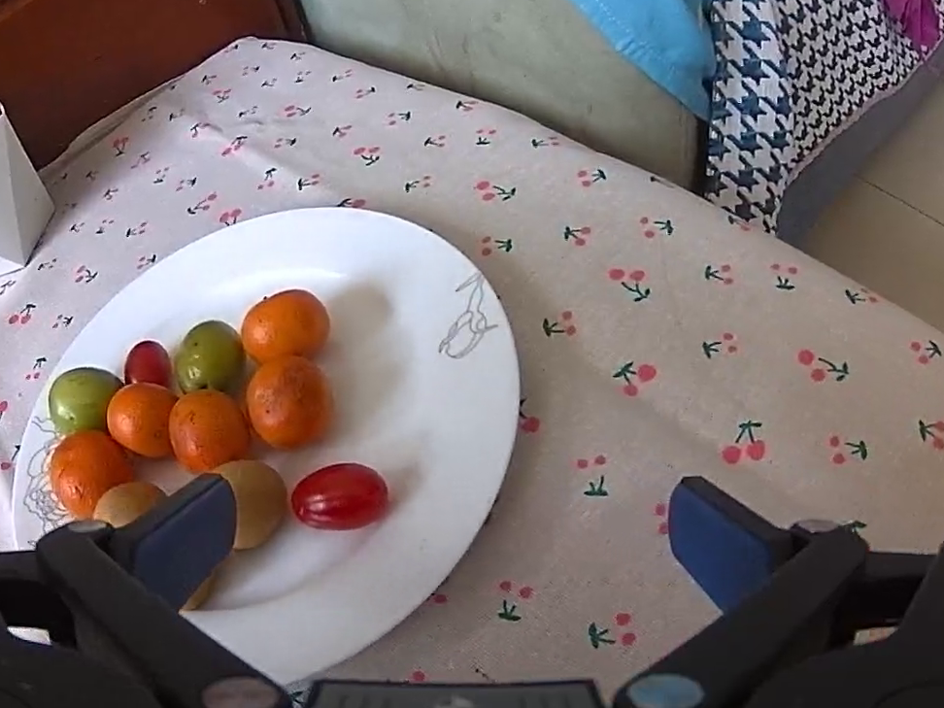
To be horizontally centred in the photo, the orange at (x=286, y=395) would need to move right.
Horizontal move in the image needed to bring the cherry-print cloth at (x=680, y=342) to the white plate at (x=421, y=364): left.
